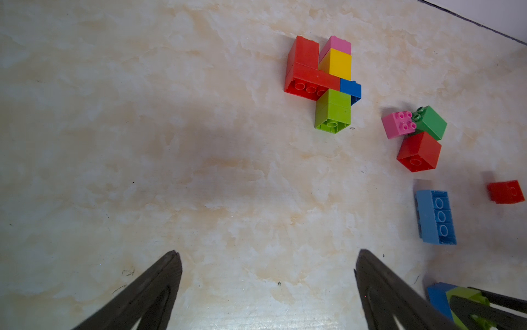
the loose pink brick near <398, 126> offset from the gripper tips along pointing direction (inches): 7
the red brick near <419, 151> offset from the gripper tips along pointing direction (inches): 6
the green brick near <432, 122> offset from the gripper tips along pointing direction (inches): 8
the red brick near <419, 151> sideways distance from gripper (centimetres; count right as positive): 20
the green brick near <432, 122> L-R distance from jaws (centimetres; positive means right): 24
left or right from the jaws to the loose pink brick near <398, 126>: right
